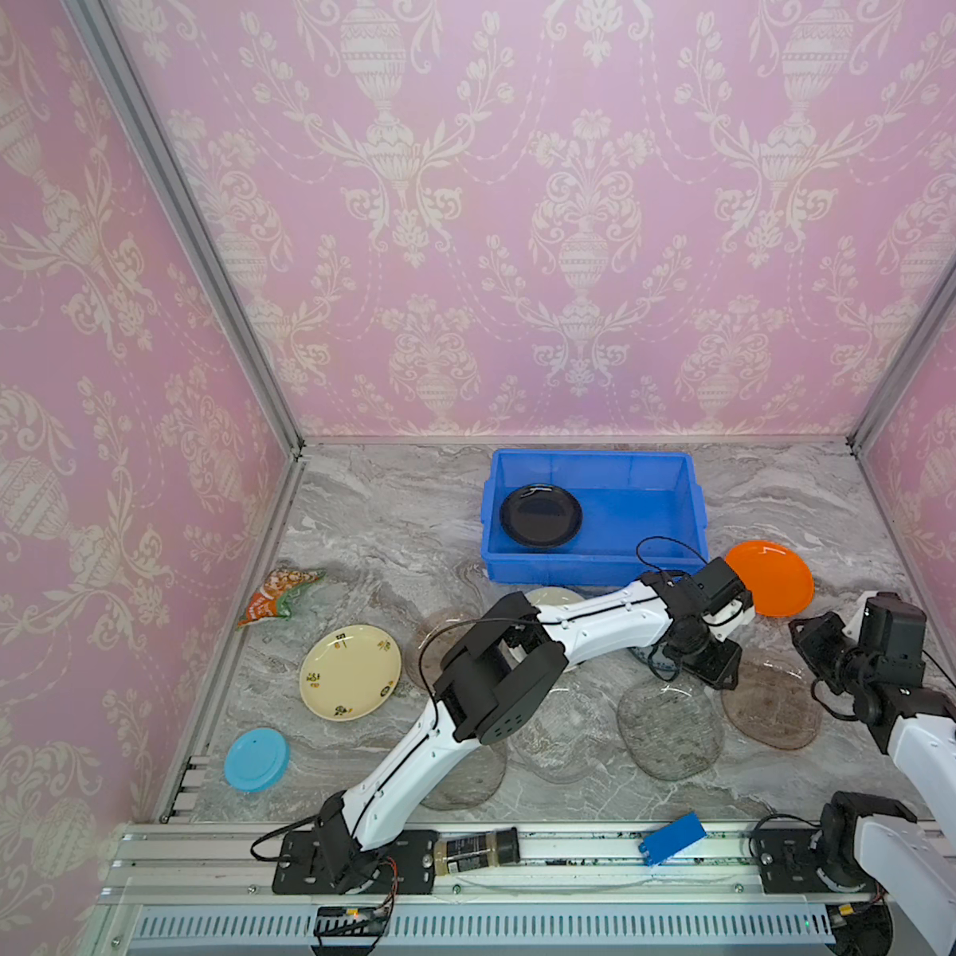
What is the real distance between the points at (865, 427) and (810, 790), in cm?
74.3
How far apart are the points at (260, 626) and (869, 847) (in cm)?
89.8
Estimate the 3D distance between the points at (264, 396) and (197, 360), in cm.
19.4
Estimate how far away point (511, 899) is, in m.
0.734
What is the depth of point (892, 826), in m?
0.620
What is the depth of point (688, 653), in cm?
80.0
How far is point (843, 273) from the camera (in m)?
0.980
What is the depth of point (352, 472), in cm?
119.2
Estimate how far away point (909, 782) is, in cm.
81.3
